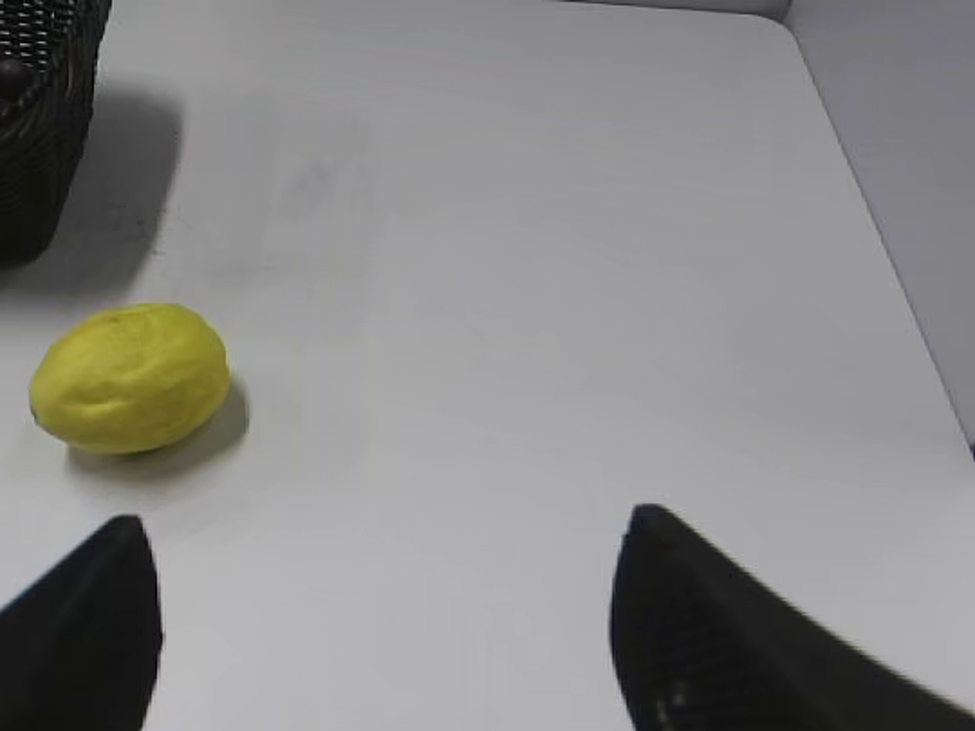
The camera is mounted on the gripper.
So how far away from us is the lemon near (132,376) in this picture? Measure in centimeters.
35.9 centimeters.
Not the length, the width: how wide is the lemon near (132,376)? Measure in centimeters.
8.1 centimeters wide.
